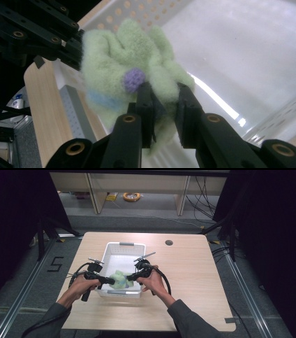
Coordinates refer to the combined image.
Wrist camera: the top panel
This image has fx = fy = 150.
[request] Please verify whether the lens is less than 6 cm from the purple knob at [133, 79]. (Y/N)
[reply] N
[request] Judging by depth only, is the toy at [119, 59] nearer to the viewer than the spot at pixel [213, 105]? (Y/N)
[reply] Y
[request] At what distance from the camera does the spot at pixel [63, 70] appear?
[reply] I'd say 17 cm.
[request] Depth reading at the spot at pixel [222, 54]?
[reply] It's roughly 20 cm from the lens.
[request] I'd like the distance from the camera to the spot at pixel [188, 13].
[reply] Approximately 24 cm.
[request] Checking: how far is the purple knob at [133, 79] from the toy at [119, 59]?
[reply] About 2 cm, straight-line.
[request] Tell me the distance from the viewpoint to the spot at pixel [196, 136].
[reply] It's roughly 8 cm from the lens.
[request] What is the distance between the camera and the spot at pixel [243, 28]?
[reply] Roughly 20 cm from the viewpoint.
